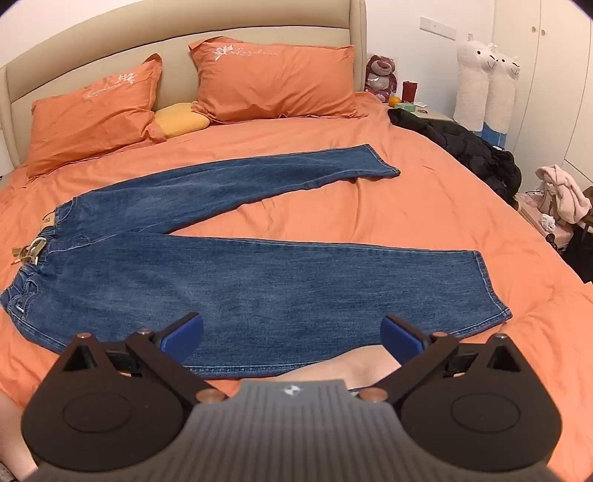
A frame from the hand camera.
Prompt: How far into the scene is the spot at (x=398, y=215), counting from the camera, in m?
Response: 0.546

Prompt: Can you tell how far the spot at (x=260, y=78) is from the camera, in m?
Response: 0.897

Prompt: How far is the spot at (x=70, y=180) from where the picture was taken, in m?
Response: 0.674

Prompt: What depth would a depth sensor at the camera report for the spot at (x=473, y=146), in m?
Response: 1.023

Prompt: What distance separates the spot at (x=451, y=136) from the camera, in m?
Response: 1.034

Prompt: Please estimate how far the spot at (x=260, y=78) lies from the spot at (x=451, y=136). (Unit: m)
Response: 0.869

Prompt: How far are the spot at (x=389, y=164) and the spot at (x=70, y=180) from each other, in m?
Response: 1.015

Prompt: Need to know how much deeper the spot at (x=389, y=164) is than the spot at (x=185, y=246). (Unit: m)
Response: 0.250

